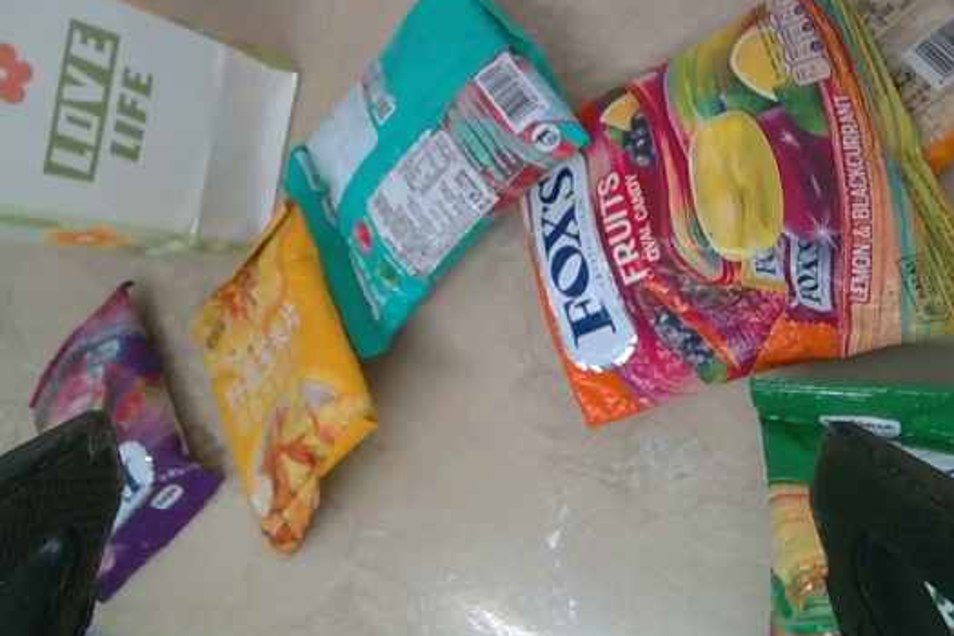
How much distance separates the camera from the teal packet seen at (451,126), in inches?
Somewhere near 12.6 inches.

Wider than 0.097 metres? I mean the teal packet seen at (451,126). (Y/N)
Y.

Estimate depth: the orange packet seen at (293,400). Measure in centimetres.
Its depth is about 34.9 centimetres.

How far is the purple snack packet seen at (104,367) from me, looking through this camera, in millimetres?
It's about 454 millimetres away.

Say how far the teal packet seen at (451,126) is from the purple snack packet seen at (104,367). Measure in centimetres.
About 29.4 centimetres apart.

